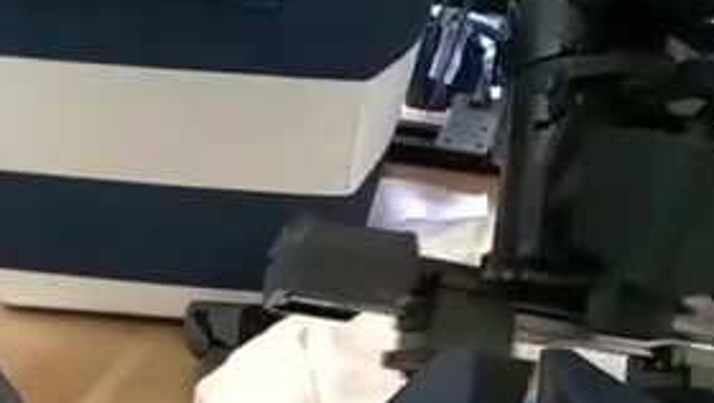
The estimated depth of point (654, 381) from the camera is 215 millimetres.
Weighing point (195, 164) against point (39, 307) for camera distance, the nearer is point (195, 164).
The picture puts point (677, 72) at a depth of 203 millimetres.
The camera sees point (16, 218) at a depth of 453 millimetres.
